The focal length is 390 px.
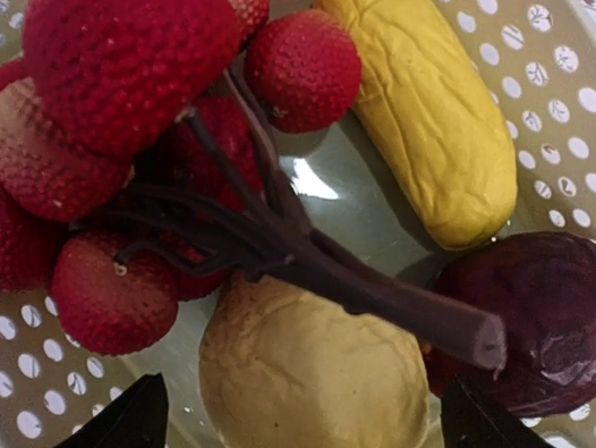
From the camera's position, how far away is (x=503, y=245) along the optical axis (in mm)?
115

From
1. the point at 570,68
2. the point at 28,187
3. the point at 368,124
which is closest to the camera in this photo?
the point at 28,187

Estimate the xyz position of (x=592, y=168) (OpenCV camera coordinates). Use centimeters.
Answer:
(10.1, -1.8, 10.6)

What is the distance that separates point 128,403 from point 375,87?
119 mm

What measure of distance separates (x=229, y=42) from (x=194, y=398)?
0.484 feet

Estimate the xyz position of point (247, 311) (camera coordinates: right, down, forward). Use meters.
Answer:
(-0.013, 0.022, 0.096)

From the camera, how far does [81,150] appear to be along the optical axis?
0.070 metres

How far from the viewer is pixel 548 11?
8.5 centimetres

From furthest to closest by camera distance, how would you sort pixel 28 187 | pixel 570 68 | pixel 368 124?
pixel 368 124
pixel 570 68
pixel 28 187

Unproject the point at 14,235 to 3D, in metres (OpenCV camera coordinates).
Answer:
(-0.073, 0.004, 0.081)

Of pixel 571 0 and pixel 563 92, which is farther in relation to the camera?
pixel 563 92

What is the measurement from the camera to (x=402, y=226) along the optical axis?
0.158 m

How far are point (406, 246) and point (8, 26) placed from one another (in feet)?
0.670

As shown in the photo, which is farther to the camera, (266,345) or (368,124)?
(368,124)

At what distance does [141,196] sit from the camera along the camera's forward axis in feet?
0.286

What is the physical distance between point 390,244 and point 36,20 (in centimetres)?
14.4

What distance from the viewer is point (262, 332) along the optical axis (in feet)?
0.300

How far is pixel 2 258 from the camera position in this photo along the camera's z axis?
8.1 cm

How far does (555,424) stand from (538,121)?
11.9 centimetres

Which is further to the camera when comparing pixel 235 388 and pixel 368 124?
pixel 368 124

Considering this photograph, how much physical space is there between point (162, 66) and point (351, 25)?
0.261 ft

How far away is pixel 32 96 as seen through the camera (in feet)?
0.216

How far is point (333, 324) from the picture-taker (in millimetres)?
89
